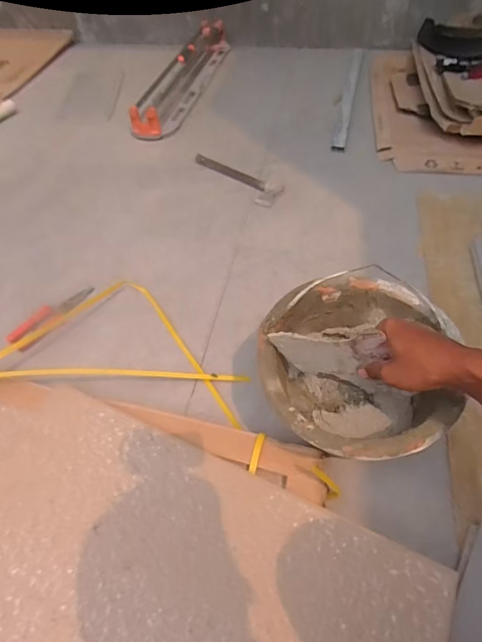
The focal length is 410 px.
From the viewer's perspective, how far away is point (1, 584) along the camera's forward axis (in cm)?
47.8

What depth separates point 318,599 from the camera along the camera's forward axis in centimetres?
44.3

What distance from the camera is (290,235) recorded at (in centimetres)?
87.1

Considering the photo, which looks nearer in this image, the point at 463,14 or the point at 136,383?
the point at 136,383

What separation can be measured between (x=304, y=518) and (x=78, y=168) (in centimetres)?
94.1

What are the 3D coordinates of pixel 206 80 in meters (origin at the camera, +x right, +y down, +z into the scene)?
(-0.114, -0.797, 1.361)

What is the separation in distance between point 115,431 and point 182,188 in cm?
62.1

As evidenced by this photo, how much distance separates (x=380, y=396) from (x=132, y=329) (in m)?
0.43

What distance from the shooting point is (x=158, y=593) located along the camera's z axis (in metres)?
0.46

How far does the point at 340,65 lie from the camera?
4.516ft

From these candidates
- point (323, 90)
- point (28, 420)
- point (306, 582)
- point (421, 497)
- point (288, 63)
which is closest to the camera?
point (306, 582)

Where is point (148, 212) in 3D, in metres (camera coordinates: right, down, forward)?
(-0.211, -0.247, 0.936)

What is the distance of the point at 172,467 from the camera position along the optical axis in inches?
21.79

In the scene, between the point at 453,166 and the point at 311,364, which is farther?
the point at 453,166

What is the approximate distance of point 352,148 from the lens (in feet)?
3.50

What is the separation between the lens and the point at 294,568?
1.518ft

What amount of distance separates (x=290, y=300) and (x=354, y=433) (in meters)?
0.19

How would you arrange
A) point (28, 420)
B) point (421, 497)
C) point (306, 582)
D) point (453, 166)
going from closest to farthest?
point (306, 582) → point (421, 497) → point (28, 420) → point (453, 166)

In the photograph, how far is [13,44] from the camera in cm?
160.9

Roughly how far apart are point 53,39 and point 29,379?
5.351ft

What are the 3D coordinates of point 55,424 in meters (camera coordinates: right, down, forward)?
(-0.272, 0.153, 0.603)

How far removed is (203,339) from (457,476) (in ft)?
1.41

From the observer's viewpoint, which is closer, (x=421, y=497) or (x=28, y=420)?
(x=421, y=497)
